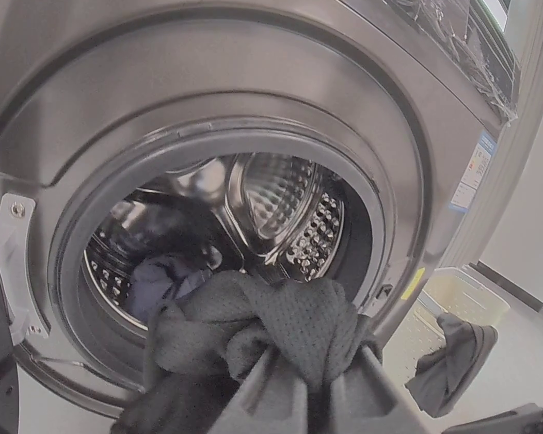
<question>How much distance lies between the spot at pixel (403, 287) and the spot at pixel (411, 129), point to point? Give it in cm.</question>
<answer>Roughly 22.6 centimeters.</answer>
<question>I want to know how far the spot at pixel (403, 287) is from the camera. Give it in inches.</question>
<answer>Roughly 13.4 inches.</answer>
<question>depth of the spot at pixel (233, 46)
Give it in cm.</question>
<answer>14.0 centimeters, roughly.</answer>
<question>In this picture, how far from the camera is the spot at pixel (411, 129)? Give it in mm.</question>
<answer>Its depth is about 214 millimeters.</answer>
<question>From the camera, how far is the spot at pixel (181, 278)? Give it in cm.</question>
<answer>It's roughly 40.2 centimeters from the lens.</answer>
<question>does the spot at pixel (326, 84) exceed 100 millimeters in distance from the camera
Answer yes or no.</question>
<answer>yes</answer>
